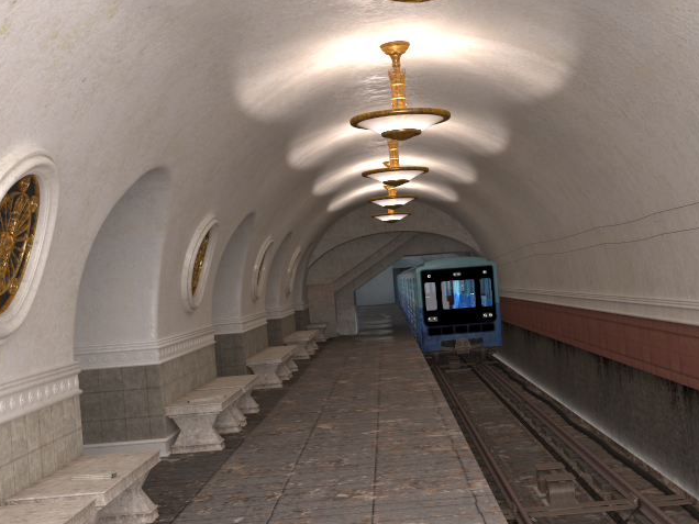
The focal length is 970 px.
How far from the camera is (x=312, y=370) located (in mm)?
19212

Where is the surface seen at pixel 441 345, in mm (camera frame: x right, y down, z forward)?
(2613, 2378, 27587)

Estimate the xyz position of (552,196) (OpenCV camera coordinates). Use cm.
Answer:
(312, -102, 1484)

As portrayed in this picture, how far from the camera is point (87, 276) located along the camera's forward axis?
1039cm

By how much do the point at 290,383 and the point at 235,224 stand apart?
13.1ft

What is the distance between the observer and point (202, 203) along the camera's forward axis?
11.3 metres

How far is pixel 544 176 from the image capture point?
1427 centimetres

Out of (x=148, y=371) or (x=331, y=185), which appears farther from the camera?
(x=331, y=185)

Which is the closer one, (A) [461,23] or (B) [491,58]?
(A) [461,23]

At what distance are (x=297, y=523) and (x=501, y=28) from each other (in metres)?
4.70

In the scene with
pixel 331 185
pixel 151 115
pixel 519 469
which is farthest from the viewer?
pixel 331 185

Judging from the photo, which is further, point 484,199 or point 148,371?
point 484,199

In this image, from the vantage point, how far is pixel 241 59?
8.35 meters

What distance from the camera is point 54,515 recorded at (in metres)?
5.57

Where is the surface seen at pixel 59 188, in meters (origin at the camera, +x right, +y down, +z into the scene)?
(-1.86, -0.47, 6.45)

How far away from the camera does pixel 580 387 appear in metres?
16.6

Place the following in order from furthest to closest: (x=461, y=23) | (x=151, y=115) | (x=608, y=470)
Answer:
1. (x=608, y=470)
2. (x=461, y=23)
3. (x=151, y=115)

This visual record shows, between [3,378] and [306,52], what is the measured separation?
432 centimetres

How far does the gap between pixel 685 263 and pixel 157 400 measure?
5.69 metres

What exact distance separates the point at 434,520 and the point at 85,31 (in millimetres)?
3856

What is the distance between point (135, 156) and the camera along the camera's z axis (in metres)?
8.03

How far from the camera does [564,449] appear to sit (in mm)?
13763

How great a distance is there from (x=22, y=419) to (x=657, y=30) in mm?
5204
